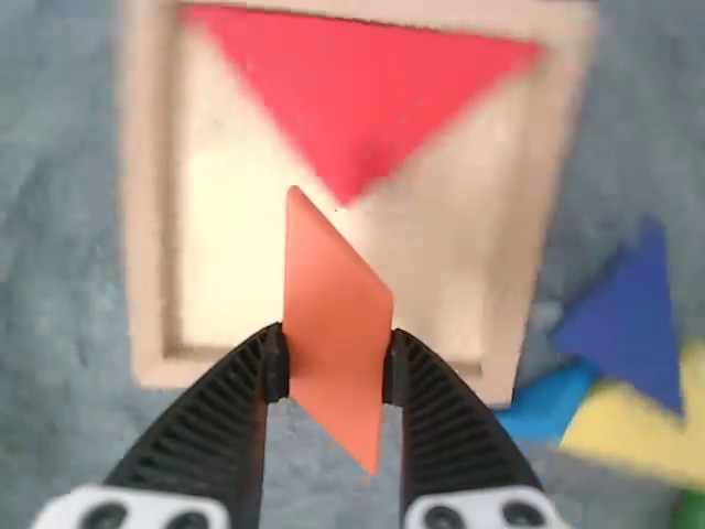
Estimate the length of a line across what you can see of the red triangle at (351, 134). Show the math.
Physical size ~ 5.0 cm
Edge pixels: (343, 204), (365, 21)
Size in pixels = sqrt((365 - 343)**2 + (204 - 21)**2) = 184 px
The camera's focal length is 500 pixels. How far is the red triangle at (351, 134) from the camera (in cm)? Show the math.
Distance from the camera = focal length * physical size / size in pixels = 500 * 5.0 / 184 = 13.6 cm
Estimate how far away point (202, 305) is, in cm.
16.3
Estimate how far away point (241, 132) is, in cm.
14.7
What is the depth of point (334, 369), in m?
0.124
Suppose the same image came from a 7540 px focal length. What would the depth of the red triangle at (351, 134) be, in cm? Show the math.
Distance from the camera = focal length * physical size / size in pixels = 7540 * 5.0 / 184 = 204.9 cm
